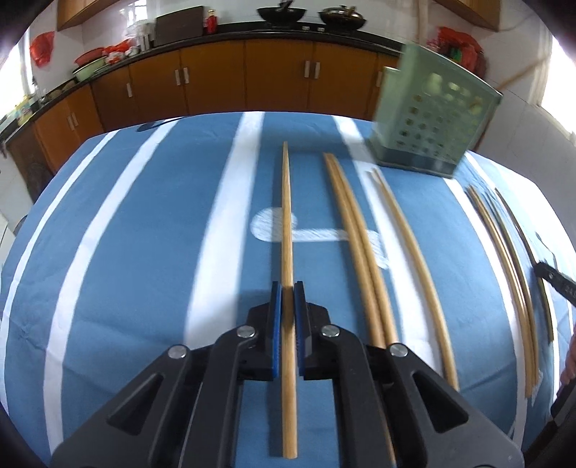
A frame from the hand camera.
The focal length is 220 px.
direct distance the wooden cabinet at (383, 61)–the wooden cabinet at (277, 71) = 64.1 cm
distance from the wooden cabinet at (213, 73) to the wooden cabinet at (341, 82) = 75.0 cm
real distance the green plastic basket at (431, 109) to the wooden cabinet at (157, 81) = 147.2 cm
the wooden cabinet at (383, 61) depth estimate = 90.8 cm
